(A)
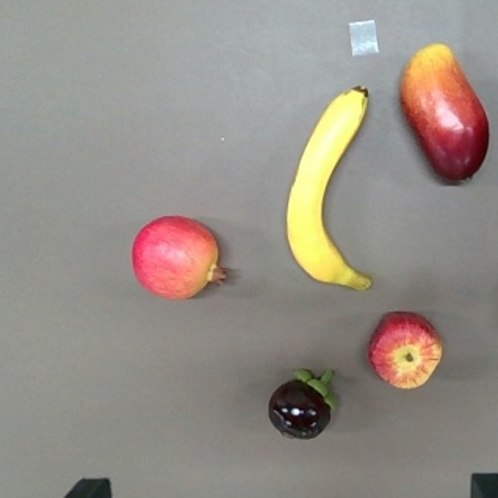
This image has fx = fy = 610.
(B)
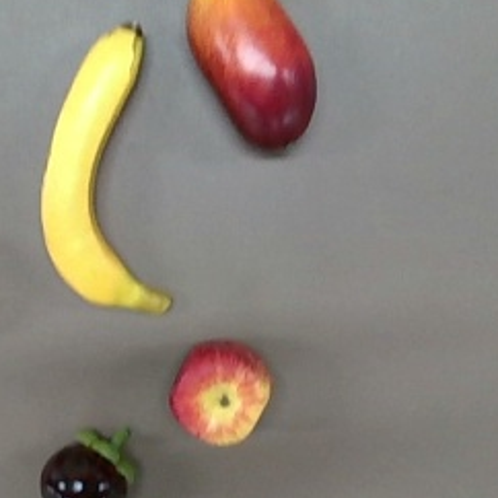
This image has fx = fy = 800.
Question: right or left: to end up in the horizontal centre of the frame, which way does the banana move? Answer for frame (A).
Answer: left

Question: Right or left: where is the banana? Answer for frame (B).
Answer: left

